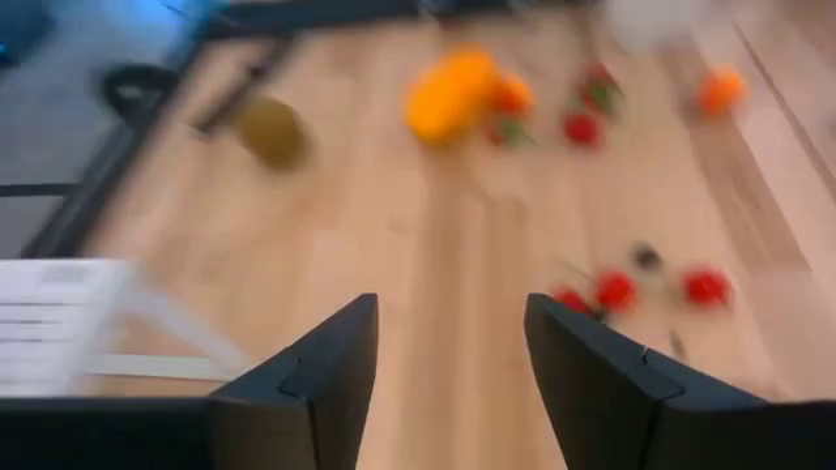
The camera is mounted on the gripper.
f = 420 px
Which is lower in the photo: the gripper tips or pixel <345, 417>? Pixel <345, 417>.
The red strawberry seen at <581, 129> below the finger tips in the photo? No.
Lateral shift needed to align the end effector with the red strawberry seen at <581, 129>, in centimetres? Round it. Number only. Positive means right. 12
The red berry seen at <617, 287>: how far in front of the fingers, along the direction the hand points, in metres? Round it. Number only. 0.14
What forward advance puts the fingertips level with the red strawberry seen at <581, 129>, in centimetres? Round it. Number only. 26
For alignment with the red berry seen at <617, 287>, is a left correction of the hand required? No.
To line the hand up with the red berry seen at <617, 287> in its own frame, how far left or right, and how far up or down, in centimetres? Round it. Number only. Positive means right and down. (11, 6)
